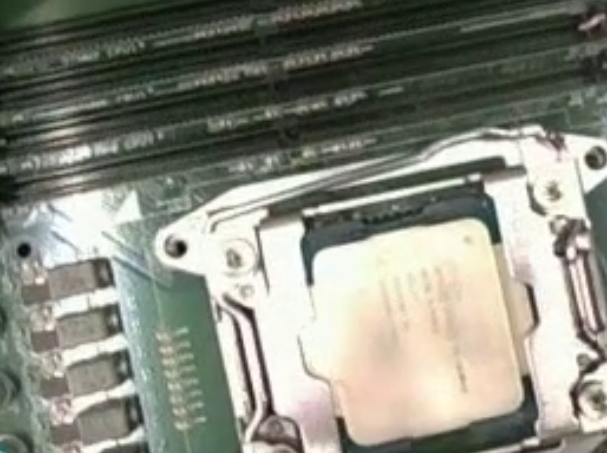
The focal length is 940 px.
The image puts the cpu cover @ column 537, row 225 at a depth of 19.9 centimeters.
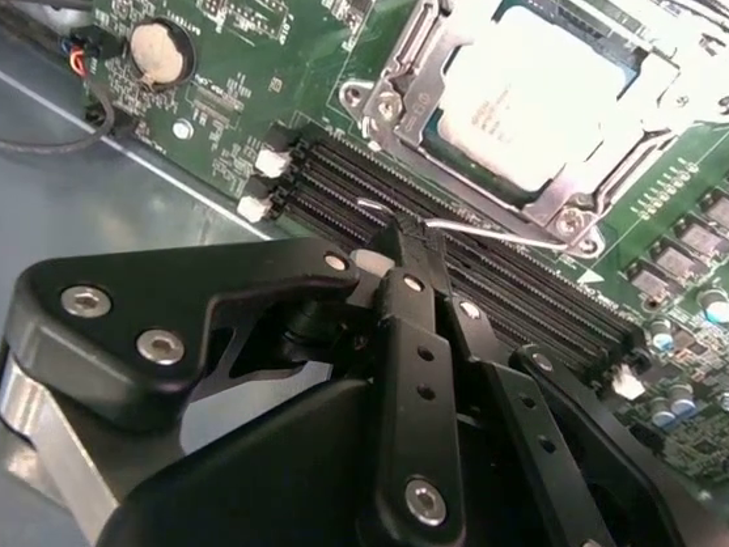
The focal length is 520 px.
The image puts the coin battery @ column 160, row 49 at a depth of 17.6 centimeters.
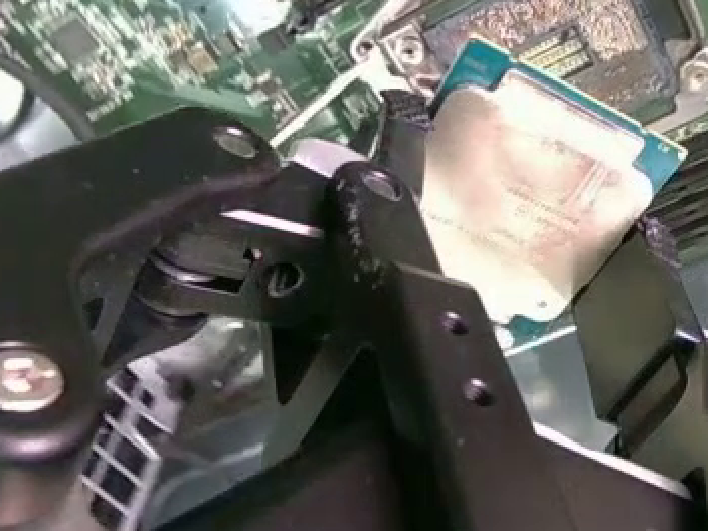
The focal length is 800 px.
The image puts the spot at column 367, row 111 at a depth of 24.6 centimeters.
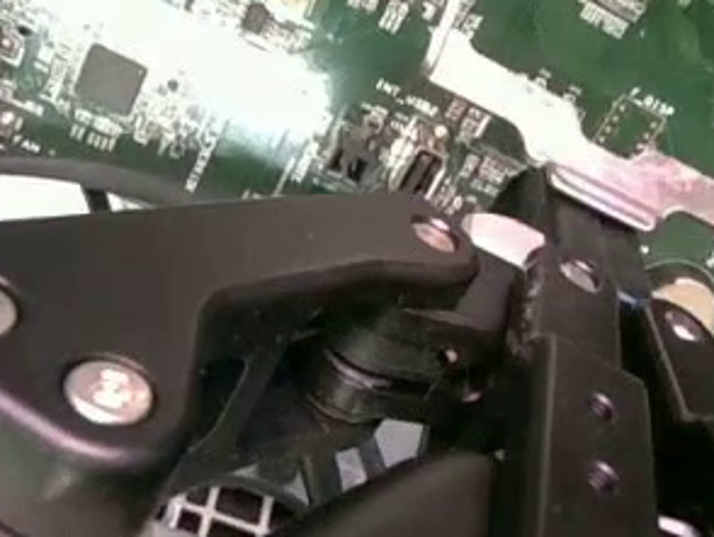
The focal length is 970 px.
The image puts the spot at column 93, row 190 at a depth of 20.3 centimeters.
